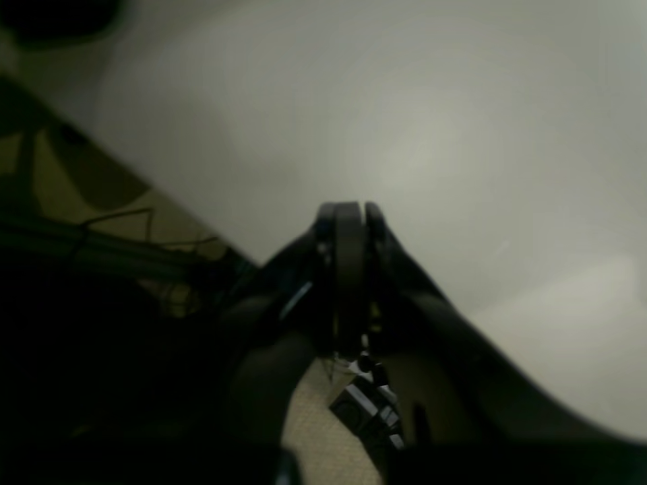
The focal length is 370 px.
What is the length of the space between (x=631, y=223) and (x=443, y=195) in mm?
98

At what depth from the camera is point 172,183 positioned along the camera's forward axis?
0.855 ft

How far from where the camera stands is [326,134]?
0.24 meters

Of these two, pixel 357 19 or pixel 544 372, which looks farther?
pixel 357 19

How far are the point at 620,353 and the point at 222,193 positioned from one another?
244 mm

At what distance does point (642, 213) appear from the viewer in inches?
7.15

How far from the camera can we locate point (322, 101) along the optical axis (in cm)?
24.5

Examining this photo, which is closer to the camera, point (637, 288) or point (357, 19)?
point (637, 288)

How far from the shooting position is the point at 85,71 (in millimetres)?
307

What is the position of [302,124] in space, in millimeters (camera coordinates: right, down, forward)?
(-14, -78, 245)

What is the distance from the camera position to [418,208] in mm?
212

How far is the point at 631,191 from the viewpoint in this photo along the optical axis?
18.5cm

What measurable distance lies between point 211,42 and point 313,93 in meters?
0.10

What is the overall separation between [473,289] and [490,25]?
0.17 metres

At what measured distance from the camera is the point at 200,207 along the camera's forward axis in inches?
9.83

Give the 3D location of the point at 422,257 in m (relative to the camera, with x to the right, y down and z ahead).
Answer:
(0.056, 0.009, 0.206)

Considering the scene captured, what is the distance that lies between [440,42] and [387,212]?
0.387 feet

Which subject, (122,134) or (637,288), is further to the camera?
(122,134)

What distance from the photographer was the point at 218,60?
0.28m

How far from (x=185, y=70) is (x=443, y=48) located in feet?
0.61

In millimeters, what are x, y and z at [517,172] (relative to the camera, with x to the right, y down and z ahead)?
(111, -40, 202)
